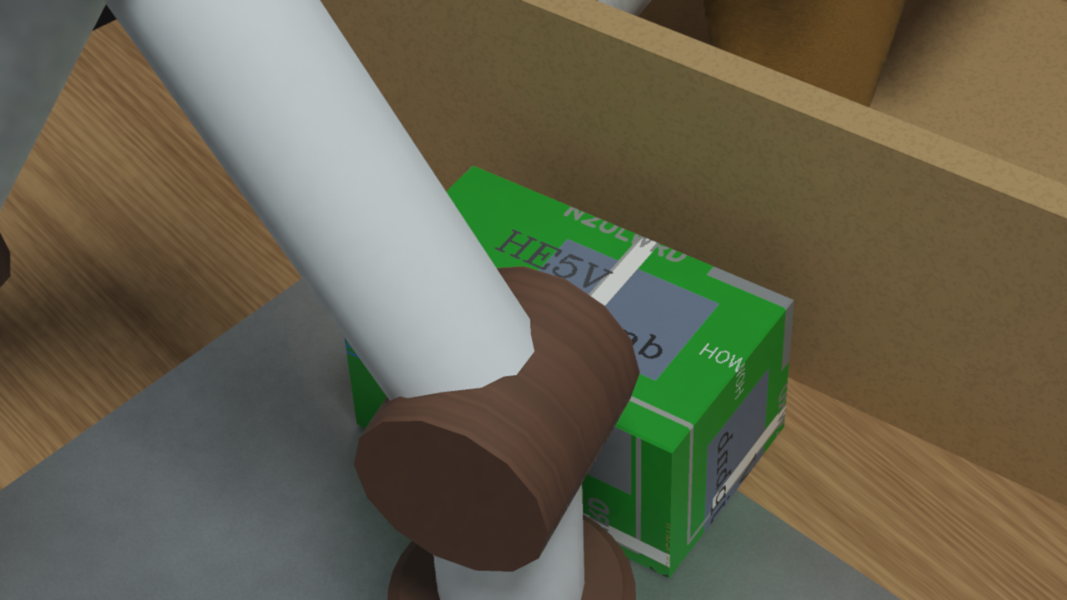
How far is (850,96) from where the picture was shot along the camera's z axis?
80.6cm

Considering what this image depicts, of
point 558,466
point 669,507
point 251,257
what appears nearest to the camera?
point 558,466

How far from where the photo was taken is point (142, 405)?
73.5 cm

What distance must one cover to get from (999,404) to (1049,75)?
8.39 inches

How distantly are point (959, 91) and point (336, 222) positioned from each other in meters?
0.39

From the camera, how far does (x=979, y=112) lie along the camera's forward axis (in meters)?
0.83

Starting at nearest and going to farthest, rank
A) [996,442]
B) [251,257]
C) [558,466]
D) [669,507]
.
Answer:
[558,466]
[669,507]
[996,442]
[251,257]

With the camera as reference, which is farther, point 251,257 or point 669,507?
point 251,257

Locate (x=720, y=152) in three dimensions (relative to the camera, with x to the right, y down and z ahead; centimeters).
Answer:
(6.1, -4.8, 68.4)

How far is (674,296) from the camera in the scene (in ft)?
2.21

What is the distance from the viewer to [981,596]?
66.5 cm

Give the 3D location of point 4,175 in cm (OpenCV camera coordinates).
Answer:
(-15.2, -3.6, 59.9)

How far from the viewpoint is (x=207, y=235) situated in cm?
79.7

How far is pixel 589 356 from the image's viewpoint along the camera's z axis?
1.856 feet

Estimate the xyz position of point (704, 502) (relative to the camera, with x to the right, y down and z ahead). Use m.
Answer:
(0.055, 0.065, 0.674)

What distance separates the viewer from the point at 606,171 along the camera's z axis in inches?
28.53

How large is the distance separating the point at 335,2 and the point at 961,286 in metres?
0.25

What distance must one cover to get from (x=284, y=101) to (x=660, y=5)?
1.324ft

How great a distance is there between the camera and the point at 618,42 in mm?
681

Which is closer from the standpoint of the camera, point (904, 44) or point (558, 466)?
point (558, 466)

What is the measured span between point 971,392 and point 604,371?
0.554 feet

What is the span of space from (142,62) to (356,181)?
38.1 cm

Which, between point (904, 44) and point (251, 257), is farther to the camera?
point (904, 44)
